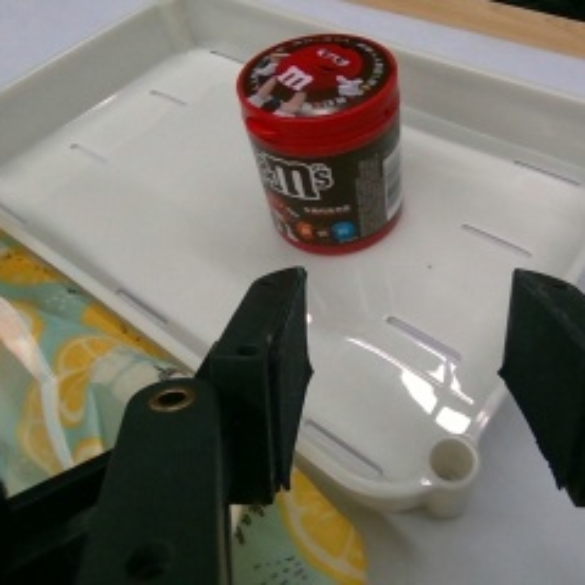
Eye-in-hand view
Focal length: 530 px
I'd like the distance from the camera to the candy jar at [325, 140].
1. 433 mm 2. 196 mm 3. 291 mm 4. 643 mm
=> 2. 196 mm
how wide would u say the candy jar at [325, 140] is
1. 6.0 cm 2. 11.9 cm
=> 1. 6.0 cm
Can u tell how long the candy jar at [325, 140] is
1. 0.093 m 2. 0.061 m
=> 1. 0.093 m
